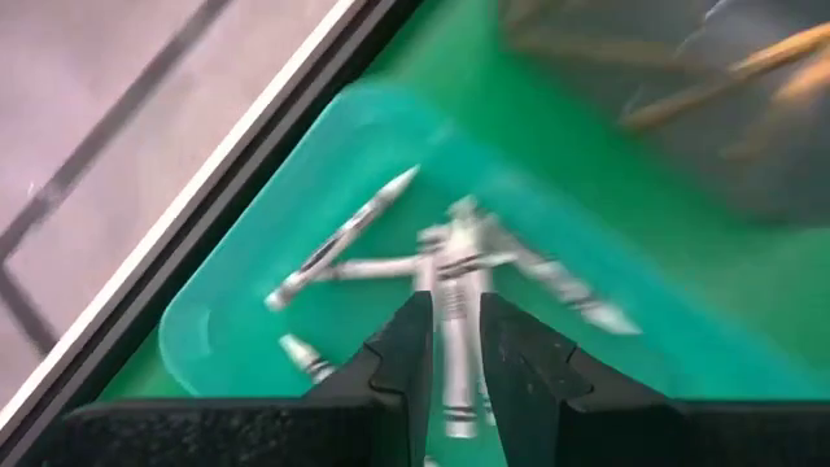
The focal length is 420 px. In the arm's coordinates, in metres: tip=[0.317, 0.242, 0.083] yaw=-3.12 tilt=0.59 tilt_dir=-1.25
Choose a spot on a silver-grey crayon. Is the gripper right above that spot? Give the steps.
Silver-grey crayon: pixel (454, 324)
Where the gripper would land: (478, 318)
Error right in the picture ~ -0.009 m
Error up in the picture ~ -0.003 m
Picture right, in the arm's axes = (cos(yaw), sin(yaw)) = (cos(-3.12), sin(-3.12)) = (-1.000, -0.022)
Picture up, in the arm's axes = (-sin(yaw), cos(yaw)) = (0.022, -1.000)
Move = error right * picture right + error up * picture up = -0.009 * (-1.000, -0.022) + (-0.003) * (0.022, -1.000) = (0.009, 0.003) m
Goal = tip + move = (0.317, 0.242) + (0.009, 0.003) = (0.326, 0.245) m
Distance to move = sqrt(0.009**2 + 0.003**2) = 0.009 m
Lined up (within 0.02 m)? 0.009 < 0.02, so yes
